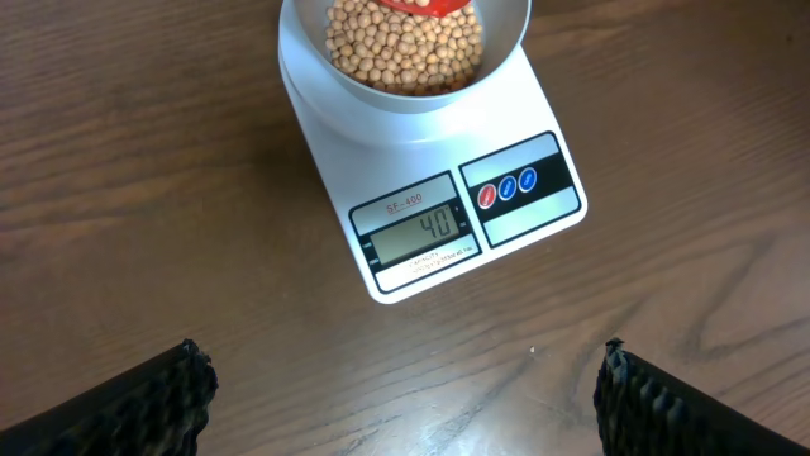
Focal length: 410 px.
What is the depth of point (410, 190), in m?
0.249
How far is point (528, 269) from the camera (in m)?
0.272
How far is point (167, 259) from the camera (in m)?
0.252
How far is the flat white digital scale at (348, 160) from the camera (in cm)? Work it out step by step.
True span ≈ 15.1 cm
Edge pixels: (314, 158), (543, 93)
Span in pixels = sqrt((543 - 314)^2 + (158 - 93)^2) = 238 px
Depth = focal length * true span / span in pixels = 410 * 15.1 / 238 = 26.0 cm
